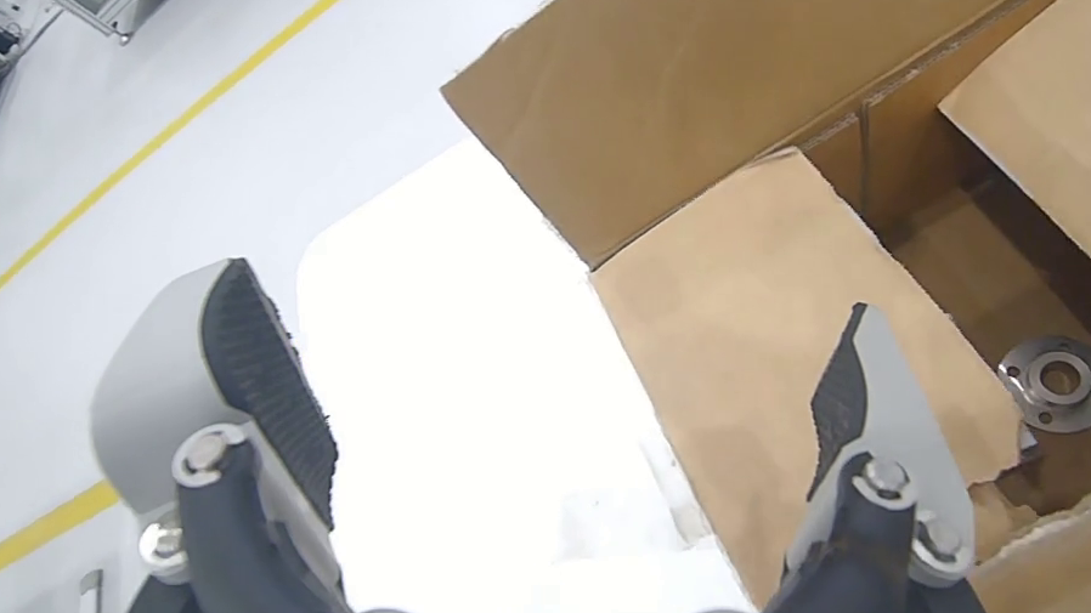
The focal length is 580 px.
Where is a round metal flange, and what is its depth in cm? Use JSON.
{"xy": [1053, 387], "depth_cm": 32.4}
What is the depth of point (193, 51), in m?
2.485
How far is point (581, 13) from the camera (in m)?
0.237
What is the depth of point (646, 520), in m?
0.403
